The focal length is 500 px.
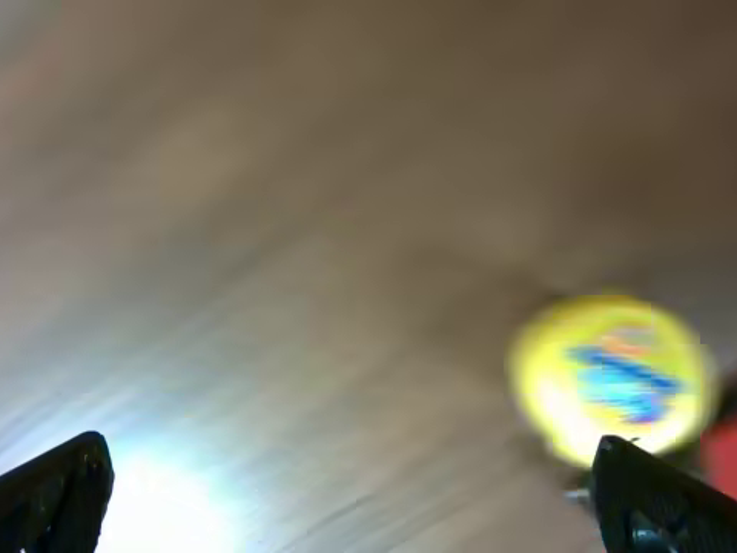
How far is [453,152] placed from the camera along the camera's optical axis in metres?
0.28

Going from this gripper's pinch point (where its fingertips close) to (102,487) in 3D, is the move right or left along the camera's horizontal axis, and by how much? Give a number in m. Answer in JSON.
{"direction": "left", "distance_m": 0.046}

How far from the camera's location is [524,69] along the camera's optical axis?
277 mm

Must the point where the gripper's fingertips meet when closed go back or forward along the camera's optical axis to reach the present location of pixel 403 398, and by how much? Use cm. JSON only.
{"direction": "forward", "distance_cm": 17.8}

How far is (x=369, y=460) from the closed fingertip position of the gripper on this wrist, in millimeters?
190

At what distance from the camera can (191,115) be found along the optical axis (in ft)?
1.04

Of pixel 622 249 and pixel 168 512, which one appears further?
pixel 168 512

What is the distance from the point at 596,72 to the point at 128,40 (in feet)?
0.98

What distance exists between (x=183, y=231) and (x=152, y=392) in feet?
0.33

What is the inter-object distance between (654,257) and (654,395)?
70 millimetres

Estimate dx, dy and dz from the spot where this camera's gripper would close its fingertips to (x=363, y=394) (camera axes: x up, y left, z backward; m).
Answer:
(-0.031, 0.000, -0.182)

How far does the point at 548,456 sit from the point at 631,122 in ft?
0.59

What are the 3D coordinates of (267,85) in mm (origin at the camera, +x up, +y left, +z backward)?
(119, 63, -308)

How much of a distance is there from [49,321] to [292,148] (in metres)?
0.20

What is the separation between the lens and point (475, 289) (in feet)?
0.89

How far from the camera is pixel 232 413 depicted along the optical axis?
29.1 centimetres

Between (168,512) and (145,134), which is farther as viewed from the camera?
(145,134)

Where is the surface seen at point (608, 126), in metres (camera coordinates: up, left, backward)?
(0.079, -0.127, -0.266)

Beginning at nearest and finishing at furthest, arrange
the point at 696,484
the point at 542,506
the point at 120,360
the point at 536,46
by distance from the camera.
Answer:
the point at 696,484, the point at 542,506, the point at 536,46, the point at 120,360

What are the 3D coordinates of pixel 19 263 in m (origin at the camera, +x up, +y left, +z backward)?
(0.009, 0.241, -0.332)

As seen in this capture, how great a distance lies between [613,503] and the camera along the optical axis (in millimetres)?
88

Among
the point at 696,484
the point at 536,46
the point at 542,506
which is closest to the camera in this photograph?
the point at 696,484

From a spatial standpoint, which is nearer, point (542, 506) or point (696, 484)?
point (696, 484)

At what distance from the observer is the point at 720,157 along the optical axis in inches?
9.98

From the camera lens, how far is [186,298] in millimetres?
304

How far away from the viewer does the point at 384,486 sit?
0.886 feet

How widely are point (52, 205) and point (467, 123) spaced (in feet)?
0.91
